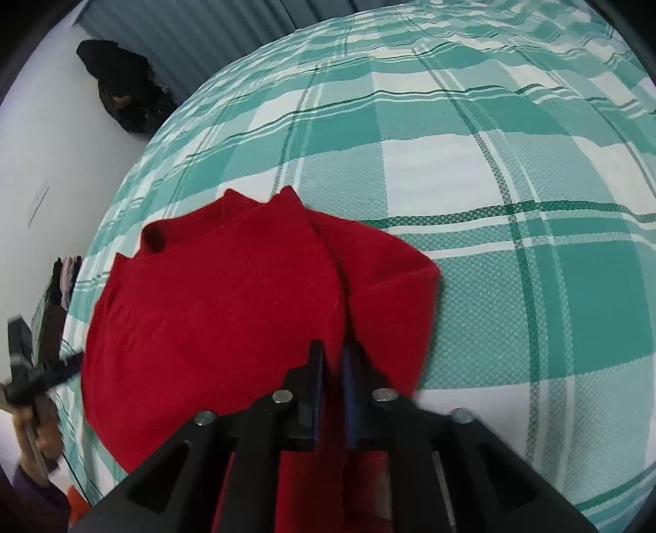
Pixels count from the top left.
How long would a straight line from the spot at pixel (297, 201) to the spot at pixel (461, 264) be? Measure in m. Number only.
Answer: 0.114
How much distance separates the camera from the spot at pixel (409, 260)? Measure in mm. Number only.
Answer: 123
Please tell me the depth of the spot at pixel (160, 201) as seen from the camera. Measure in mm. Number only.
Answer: 299
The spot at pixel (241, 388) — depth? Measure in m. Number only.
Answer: 0.124
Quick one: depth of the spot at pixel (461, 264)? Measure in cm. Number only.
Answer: 12.0
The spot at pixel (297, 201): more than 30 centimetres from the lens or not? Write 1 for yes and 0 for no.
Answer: 0
